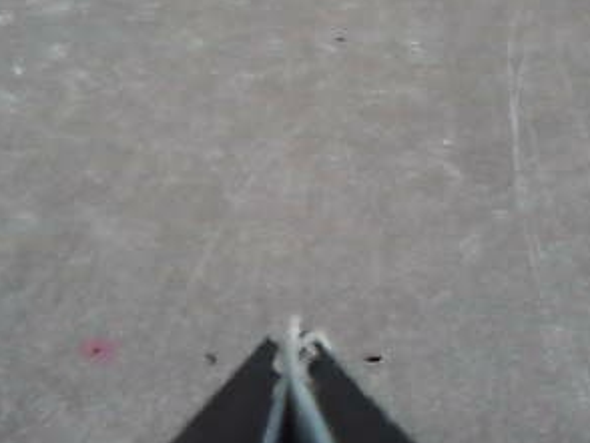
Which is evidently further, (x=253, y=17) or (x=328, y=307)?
(x=253, y=17)

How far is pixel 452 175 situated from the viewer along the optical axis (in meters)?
0.392

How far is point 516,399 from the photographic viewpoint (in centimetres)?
29.0

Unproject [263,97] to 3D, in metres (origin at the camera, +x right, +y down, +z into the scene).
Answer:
(-0.015, -0.061, 0.440)

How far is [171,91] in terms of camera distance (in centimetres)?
43.8

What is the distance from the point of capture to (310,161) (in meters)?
0.395

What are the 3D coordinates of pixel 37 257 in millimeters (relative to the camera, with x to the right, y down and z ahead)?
(-95, 13, 333)

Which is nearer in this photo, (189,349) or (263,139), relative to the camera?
(189,349)

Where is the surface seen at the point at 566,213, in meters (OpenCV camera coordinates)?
(0.112, -0.003, 0.374)

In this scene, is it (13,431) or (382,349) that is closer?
(13,431)

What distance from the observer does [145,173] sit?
381 millimetres

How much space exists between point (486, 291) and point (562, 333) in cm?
3.1

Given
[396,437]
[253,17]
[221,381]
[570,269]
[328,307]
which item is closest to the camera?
[396,437]

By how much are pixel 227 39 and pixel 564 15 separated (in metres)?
0.207

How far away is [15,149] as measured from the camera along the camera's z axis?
389 mm

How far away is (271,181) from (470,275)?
0.309ft

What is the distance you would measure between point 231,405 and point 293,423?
0.010 meters

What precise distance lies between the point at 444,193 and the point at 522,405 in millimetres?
116

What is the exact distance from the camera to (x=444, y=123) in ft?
1.401

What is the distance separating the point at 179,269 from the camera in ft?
1.092

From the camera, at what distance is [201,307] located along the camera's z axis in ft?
1.039

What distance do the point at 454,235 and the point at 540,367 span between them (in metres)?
0.072

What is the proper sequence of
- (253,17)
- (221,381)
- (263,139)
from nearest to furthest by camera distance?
1. (221,381)
2. (263,139)
3. (253,17)
